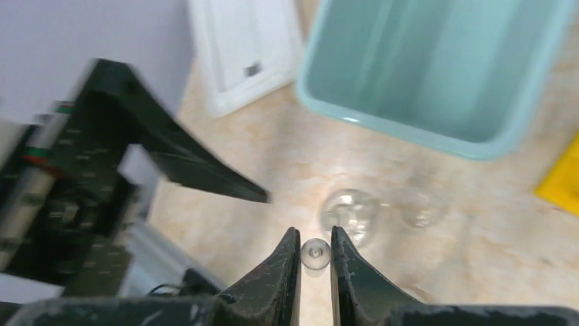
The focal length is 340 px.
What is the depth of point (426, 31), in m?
0.42
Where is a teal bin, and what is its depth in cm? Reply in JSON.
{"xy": [426, 69], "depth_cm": 41.9}
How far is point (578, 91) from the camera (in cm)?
34.3
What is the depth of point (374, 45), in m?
0.41
